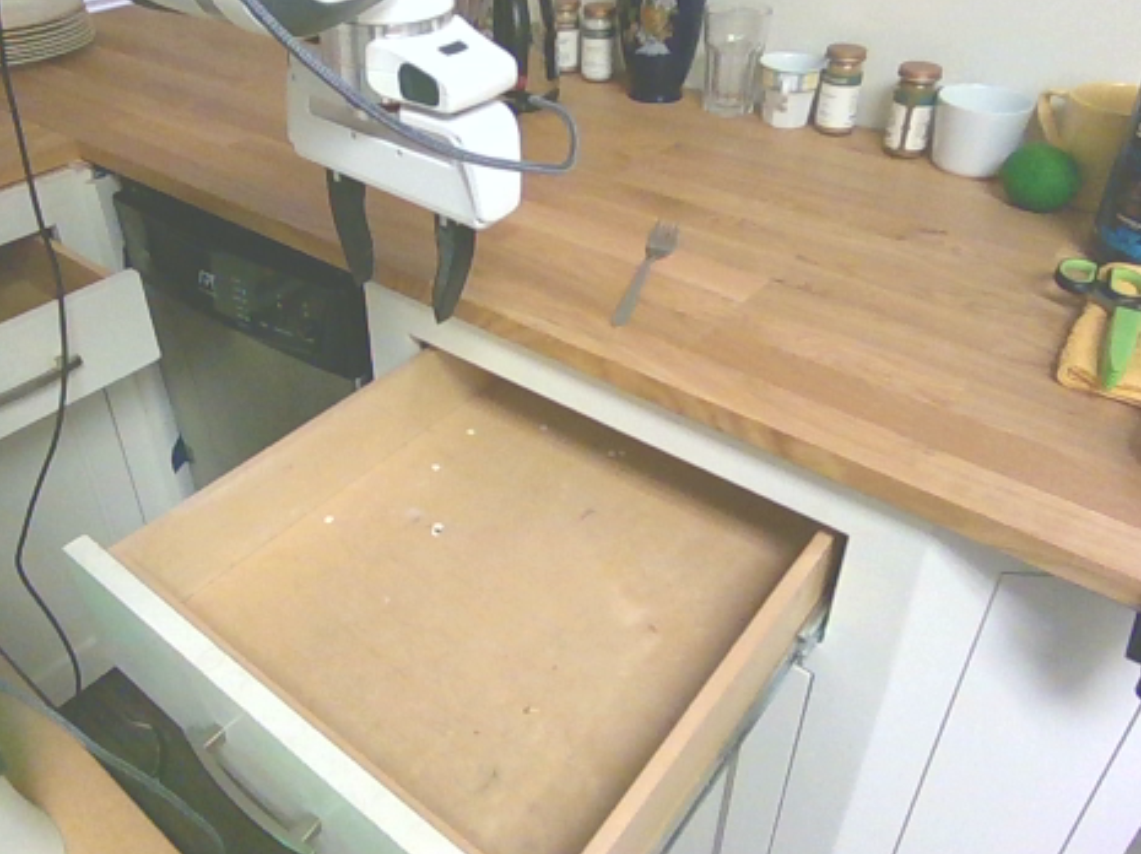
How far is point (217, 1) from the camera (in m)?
0.51
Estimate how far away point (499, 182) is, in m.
0.61
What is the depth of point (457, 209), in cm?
62.9
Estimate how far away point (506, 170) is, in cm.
61.1
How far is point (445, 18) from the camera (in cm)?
60.1
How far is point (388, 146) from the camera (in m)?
0.65
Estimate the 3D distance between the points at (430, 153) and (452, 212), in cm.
4.1
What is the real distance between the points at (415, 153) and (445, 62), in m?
0.07
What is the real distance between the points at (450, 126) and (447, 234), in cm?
9.1
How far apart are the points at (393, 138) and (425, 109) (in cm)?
5.5
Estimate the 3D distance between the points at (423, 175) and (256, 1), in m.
0.17
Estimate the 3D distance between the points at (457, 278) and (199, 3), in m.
0.25
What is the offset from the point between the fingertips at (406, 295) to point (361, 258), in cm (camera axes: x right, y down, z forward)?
-3.5, -2.9, 0.5
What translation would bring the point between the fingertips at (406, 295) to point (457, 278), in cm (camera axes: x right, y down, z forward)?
4.2, -1.1, -4.8
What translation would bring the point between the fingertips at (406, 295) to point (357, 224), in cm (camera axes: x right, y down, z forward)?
-3.6, -5.3, -1.2
